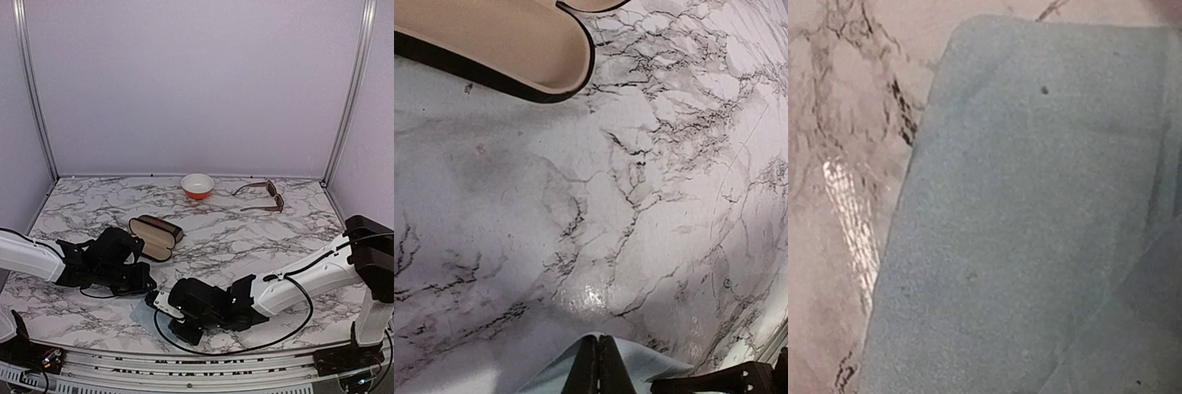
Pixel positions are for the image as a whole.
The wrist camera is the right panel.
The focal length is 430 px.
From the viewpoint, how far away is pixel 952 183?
0.355ft

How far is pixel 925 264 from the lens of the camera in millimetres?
105

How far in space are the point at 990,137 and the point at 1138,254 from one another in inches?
1.86

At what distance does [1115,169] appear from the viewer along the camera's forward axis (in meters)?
0.105

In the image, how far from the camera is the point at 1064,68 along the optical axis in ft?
0.370

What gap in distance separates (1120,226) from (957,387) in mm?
56

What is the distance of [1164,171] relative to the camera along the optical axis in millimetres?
103

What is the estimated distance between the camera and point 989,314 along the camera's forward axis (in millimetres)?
100

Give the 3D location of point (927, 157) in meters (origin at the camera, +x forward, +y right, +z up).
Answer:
(0.111, -0.015, 0.010)

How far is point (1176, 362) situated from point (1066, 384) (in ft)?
0.092

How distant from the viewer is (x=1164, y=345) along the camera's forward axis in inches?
3.74

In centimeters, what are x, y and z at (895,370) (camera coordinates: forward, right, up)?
(10.0, -2.3, -4.2)

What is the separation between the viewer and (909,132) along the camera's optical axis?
0.373 ft

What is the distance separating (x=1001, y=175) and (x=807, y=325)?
0.065 m
